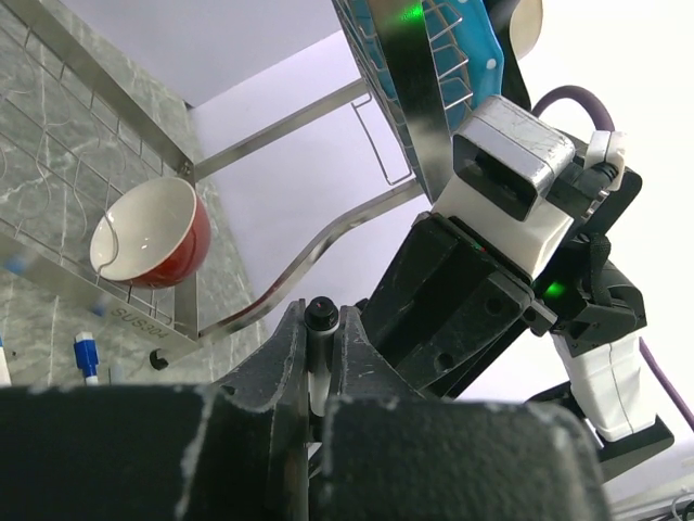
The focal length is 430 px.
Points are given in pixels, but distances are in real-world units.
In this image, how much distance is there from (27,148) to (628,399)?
2.042 feet

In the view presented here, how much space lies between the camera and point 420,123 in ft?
1.028

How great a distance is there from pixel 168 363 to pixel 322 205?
1.497 ft

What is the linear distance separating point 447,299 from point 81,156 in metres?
0.484

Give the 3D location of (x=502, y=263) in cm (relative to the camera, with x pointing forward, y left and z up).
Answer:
(19.6, -7.3, 0.0)

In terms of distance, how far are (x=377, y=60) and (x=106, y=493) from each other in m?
0.328

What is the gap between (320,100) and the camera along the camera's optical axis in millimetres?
552

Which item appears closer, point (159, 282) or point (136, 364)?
point (159, 282)

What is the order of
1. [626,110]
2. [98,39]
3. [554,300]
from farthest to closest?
[626,110], [98,39], [554,300]

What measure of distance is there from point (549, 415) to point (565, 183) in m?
0.149

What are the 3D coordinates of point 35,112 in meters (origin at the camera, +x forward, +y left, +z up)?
(0.449, 0.332, 0.162)

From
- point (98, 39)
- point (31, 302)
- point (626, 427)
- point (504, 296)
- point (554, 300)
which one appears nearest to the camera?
point (504, 296)

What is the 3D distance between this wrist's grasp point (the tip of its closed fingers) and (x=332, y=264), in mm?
676

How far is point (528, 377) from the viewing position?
2.412 ft

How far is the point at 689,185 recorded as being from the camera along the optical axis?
27.91 inches

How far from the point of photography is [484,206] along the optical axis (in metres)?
0.195

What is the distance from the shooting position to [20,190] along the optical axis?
15.32 inches

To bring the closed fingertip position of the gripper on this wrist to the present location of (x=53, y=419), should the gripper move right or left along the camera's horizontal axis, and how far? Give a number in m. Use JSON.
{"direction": "left", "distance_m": 0.016}

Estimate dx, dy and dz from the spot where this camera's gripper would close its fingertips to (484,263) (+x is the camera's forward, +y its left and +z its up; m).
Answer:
(0.038, -0.067, 0.018)

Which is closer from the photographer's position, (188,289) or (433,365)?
(433,365)

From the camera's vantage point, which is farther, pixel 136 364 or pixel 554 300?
pixel 136 364

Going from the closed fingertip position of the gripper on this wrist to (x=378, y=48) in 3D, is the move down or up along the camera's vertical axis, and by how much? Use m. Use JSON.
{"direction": "up", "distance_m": 0.158}

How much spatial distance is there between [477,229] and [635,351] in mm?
231

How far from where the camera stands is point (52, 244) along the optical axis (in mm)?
396

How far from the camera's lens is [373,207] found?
444mm

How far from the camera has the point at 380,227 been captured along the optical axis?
0.813m

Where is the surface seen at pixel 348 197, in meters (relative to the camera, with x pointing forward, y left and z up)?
(0.832, -0.006, 0.129)
